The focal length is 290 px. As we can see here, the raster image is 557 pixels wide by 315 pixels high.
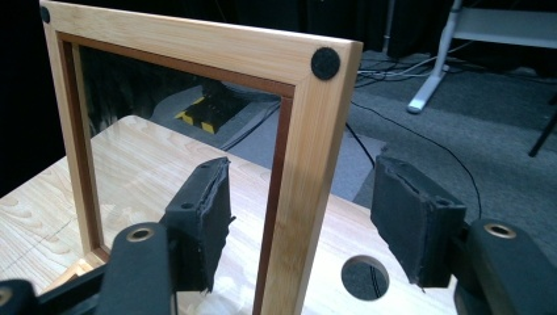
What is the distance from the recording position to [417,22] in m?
1.69

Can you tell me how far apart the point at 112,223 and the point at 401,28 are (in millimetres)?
1944

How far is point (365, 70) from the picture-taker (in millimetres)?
1827

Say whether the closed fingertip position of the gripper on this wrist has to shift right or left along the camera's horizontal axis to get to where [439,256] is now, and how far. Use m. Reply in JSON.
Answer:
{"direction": "right", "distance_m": 0.032}

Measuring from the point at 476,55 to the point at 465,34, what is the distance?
295 mm

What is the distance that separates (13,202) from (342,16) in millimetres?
1767

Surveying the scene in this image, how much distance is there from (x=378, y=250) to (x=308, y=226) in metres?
0.24

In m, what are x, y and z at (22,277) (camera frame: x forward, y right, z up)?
(0.358, -0.321, -0.151)

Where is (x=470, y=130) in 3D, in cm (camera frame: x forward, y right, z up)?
(133.8, 91.0, 12.7)

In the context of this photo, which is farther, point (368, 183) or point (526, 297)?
point (368, 183)

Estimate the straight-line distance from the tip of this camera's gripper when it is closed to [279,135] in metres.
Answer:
0.02

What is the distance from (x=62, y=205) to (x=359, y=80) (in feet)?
5.42

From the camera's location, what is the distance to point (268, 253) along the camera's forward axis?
13.8cm

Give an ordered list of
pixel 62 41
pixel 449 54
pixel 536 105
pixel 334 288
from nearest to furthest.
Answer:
pixel 62 41 < pixel 334 288 < pixel 536 105 < pixel 449 54

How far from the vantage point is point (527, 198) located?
1.06 m

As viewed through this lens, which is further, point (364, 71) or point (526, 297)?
point (364, 71)

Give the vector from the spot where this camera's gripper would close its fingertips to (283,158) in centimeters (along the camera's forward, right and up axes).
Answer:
(0.7, -0.7, 0.6)

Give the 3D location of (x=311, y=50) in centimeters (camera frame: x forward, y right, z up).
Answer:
(10.0, 1.2, 3.8)

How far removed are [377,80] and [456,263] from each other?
5.994ft

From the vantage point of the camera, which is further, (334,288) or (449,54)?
(449,54)

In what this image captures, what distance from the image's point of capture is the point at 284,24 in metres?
1.38

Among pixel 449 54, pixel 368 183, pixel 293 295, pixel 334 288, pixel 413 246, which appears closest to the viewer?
pixel 413 246

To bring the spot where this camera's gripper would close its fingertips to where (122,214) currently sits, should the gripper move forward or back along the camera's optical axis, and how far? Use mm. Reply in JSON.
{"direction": "forward", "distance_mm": 127}

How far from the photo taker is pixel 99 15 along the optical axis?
0.16 meters

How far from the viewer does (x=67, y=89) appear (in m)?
0.21

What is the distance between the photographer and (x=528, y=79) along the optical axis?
5.080ft

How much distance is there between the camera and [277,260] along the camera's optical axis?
0.14 meters
